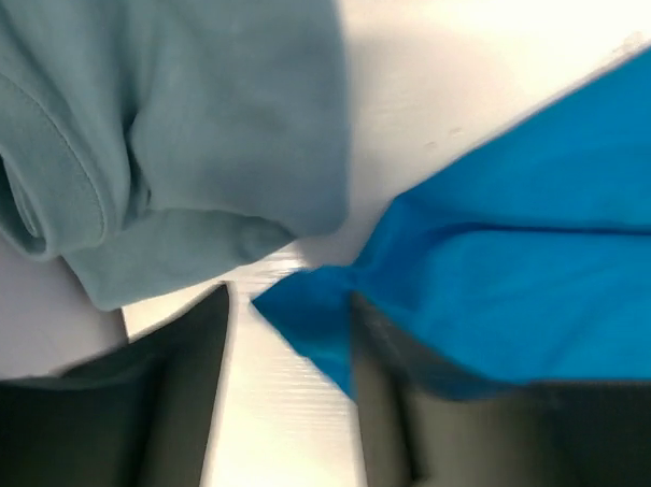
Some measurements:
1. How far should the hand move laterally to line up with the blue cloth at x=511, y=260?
10.7 centimetres to the right
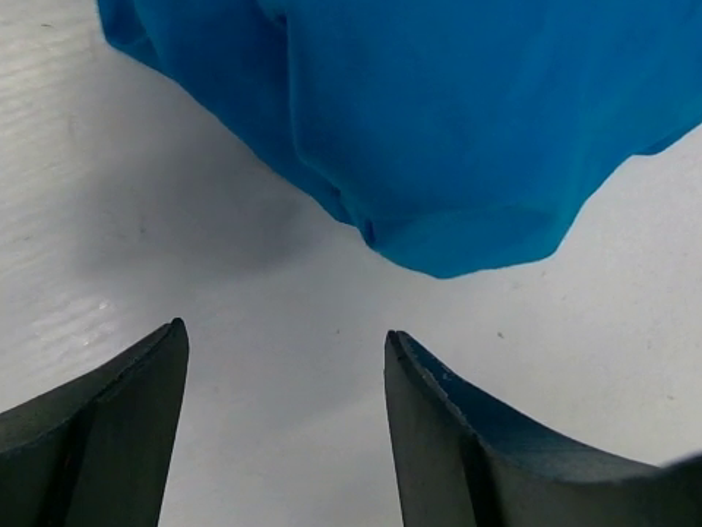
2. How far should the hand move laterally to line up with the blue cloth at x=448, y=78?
4.0 centimetres to the right
